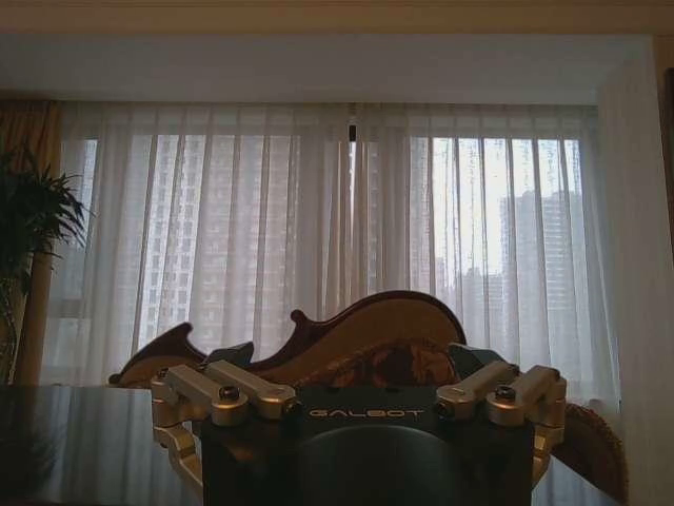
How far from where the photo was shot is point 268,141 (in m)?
2.814

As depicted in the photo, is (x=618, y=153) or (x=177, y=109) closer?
(x=618, y=153)

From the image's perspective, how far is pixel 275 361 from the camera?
1.985m

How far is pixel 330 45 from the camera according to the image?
2015mm

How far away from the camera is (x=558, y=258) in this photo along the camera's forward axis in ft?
8.695

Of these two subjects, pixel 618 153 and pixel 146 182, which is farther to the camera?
pixel 146 182

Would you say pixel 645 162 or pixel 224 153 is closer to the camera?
pixel 645 162

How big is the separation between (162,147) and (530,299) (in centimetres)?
264.6

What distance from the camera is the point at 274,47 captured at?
2.043 meters

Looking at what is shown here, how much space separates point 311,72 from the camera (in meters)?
2.266

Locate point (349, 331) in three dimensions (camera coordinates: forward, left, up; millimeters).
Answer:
(1974, -80, -365)

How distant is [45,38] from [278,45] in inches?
45.22

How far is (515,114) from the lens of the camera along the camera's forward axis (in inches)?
110.97

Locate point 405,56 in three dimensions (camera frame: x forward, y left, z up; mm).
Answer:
(2078, -373, 1008)

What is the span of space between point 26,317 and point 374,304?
2209 millimetres

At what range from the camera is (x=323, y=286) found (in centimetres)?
265.9

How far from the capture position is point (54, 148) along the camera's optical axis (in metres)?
2.748

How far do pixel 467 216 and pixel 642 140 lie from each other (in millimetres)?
1030

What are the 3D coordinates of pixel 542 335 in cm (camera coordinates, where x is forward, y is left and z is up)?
(257.2, -132.2, -50.6)

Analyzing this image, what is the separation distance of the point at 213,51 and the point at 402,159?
135.5 centimetres

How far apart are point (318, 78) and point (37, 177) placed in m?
1.582
